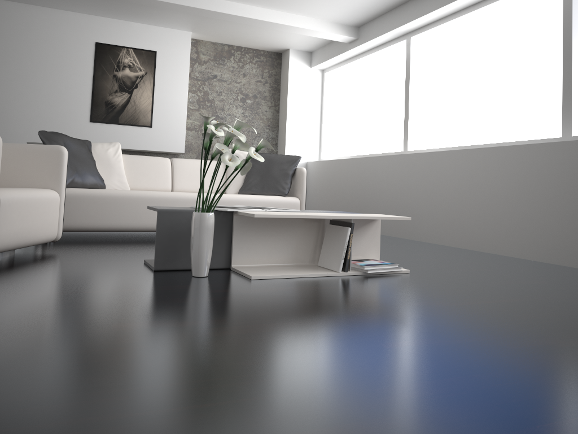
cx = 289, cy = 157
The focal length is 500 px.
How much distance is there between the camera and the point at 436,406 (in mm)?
1042

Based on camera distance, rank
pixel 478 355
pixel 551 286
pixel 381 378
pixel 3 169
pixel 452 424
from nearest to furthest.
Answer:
pixel 452 424 → pixel 381 378 → pixel 478 355 → pixel 551 286 → pixel 3 169

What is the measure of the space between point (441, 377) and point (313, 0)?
4.75m

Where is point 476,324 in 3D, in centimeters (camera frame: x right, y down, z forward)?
(65, 58, 174)

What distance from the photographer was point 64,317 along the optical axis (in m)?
1.59

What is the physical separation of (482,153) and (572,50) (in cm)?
103

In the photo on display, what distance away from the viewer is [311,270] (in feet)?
8.72

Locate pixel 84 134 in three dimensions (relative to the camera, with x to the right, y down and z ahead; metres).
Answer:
(-2.50, -0.27, 6.07)

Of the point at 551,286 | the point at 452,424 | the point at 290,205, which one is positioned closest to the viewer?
the point at 452,424

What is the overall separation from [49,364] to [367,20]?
540 cm

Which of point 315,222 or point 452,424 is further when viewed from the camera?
point 315,222

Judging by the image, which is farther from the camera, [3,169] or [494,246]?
[494,246]

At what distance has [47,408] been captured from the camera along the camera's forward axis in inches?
37.4

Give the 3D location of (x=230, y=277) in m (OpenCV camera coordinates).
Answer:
(-0.29, 0.59, 2.44)

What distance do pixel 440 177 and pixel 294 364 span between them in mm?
3698

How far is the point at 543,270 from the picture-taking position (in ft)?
10.3

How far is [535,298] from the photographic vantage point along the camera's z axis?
2255 mm

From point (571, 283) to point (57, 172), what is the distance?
3076 millimetres

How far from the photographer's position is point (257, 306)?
6.09 ft

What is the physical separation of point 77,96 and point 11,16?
115cm

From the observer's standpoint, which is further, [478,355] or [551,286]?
[551,286]

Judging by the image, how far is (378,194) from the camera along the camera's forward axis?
5.56 m

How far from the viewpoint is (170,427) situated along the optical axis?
2.95ft
